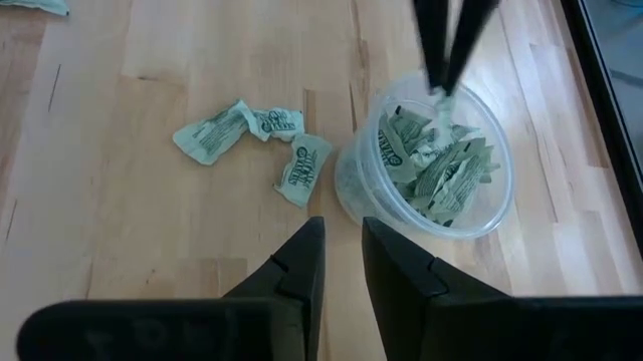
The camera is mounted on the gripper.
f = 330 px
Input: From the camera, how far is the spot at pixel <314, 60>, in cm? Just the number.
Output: 28.3
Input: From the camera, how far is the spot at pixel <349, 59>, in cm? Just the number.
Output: 29.7
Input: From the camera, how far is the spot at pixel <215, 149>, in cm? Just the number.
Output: 22.4
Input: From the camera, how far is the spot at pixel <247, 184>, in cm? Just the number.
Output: 23.1
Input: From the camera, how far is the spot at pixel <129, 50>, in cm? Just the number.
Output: 22.6
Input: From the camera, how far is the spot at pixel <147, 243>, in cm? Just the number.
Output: 19.8
